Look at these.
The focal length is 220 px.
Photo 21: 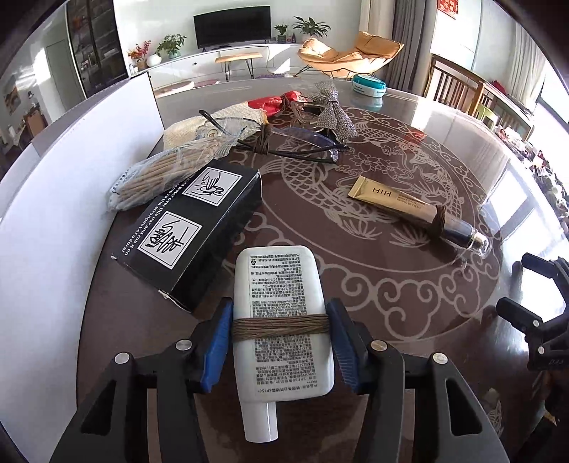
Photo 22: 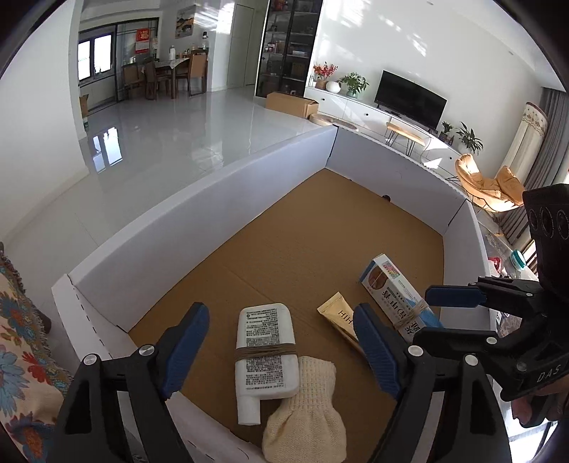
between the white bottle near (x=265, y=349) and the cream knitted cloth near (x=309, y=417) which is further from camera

The white bottle

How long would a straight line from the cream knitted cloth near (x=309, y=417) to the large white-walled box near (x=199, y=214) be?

20.7 centimeters

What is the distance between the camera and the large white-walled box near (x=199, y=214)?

21.0 centimeters

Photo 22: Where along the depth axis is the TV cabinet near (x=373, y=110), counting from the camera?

215.6 centimeters

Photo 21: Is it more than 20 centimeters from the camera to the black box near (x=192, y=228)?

Nope

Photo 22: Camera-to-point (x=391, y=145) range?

226.3 centimeters

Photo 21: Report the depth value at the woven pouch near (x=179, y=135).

18.9 centimeters

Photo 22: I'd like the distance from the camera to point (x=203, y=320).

10.1 centimeters

